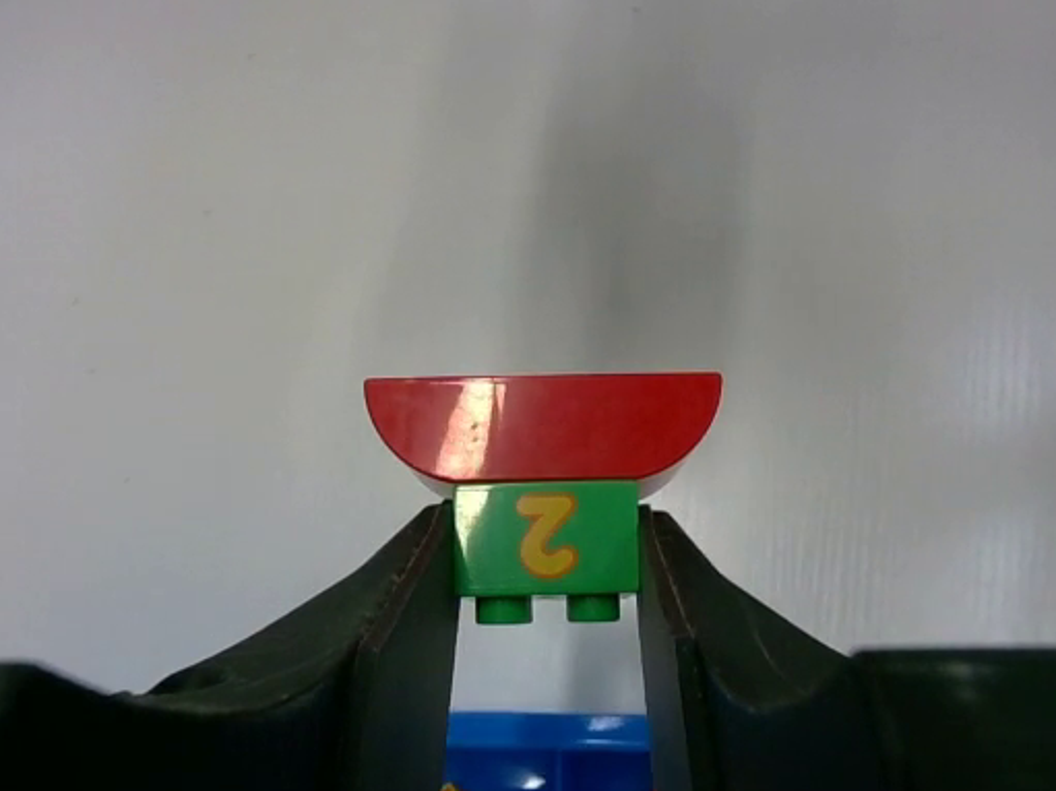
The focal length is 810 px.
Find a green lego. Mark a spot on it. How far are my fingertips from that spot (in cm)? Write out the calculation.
Where the fingertips would meet: pixel (549, 527), depth ≈ 14.9 cm
Green lego: pixel (548, 538), depth ≈ 13.7 cm
Ahead = object depth - fingertip depth = 13.7 - 14.9 = -1.2 cm
Right of the fingertips ≈ 0.0 cm
Down from the fingertips ≈ 0.0 cm
Straight-line distance = √(ahead² + right² + down²) = √((-1.2)² + 0.0² + 0.0²) = 1.2 cm
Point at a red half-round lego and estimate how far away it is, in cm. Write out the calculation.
Position in the image: (534, 426)
Edge pixels: (379, 432), (710, 425)
Span in pixels = √((710 - 379)² + (432 - 425)²) = 331 px
Actual span ≈ 5.8 cm
Depth = focal length × actual span / span in pixels = 810 × 5.8 / 331 = 14.2 cm
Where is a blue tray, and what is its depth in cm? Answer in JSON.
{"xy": [558, 785], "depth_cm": 29.9}
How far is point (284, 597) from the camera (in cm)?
34.7
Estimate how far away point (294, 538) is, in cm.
35.5
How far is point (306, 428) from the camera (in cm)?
37.2
